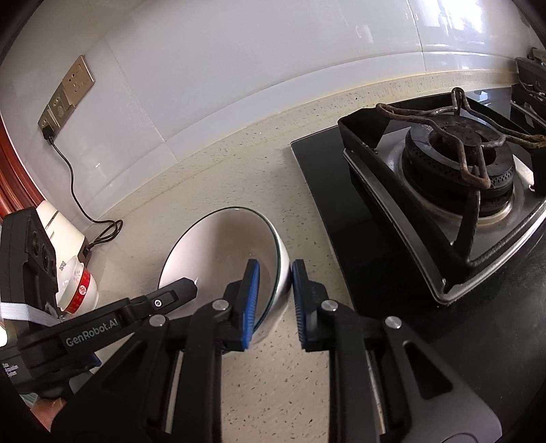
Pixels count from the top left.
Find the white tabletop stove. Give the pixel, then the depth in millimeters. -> Not in frame
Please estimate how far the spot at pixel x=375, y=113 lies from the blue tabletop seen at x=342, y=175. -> Not in the image
Any black gas stove in view? Answer yes or no. -> Yes
Please report the distance between the lens and the spot at pixel x=446, y=166. -> 131 mm
Which object lies further away from the lens, the spot at pixel x=180, y=285 or the spot at pixel x=166, y=174? -> The spot at pixel x=166, y=174
